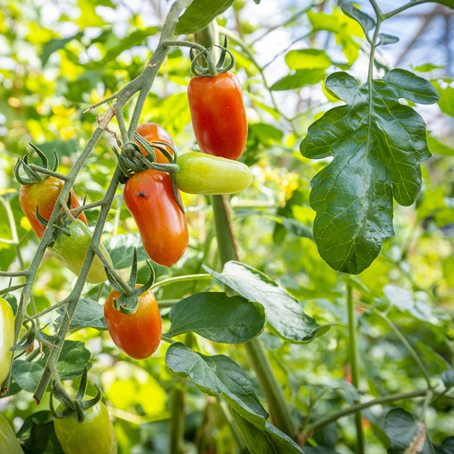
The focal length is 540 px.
<question>Is it more than 400 mm from the camera to the ripe red tomato at (157, 216)? True or false?</question>
<answer>false</answer>
<question>Can you tell how far point (391, 189) is from the camera? (in millimeters)</question>
<answer>Roughly 279 mm from the viewpoint.</answer>
<question>So how far away from us is the large green leaf at (366, 164) in this picture? (in millimeters)</question>
<answer>282 mm from the camera.</answer>
<question>Tell me the distance from the viewpoint to point (349, 99). (in millimeters)</question>
<answer>Close to 290 mm.</answer>
<question>From the camera, how far is point (368, 238)? (in millimeters)</question>
<answer>Close to 270 mm.</answer>
<question>Along the viewing direction, how far away is the tomato calyx at (130, 287)? (in millimeters)</question>
<answer>The depth is 250 mm.</answer>
